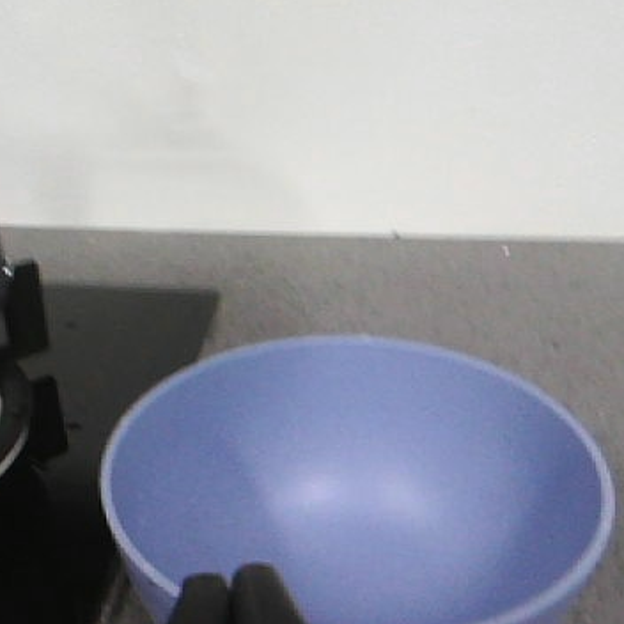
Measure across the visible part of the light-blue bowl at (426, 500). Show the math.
True span ≈ 14.4 cm
Opposite edges: (128, 413), (574, 596)
Span in the image = √((574 - 128)² + (596 - 413)²) = 482 px
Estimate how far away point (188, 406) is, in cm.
30.7
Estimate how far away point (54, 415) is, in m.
0.406
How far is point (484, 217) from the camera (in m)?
0.581
